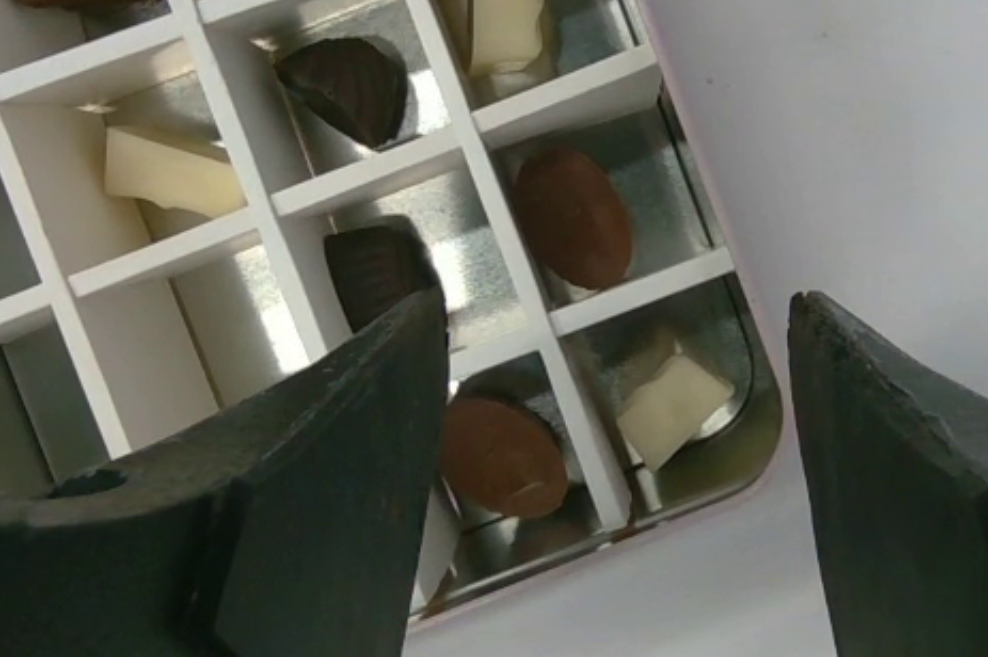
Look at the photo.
Q: If the gripper needs to reach the white divider grid located at 41,73, does it go left or right from the camera's viewpoint? Format: JSON
A: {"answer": "left"}
Q: Which way should the camera pan to push the white divider grid located at 41,73 out of the frame as quickly as possible: right or left? Format: JSON
A: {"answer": "right"}
